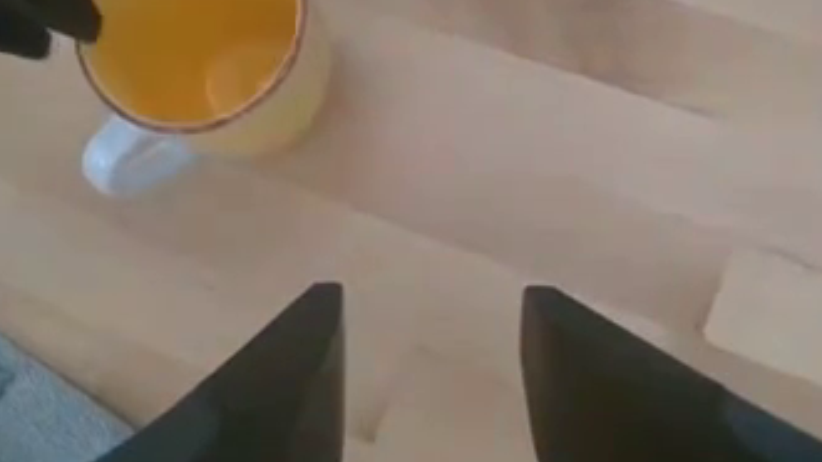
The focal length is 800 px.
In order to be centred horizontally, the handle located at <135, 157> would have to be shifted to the right.
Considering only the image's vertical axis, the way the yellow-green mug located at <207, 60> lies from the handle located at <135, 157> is up.
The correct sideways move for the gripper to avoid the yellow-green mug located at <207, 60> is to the right.
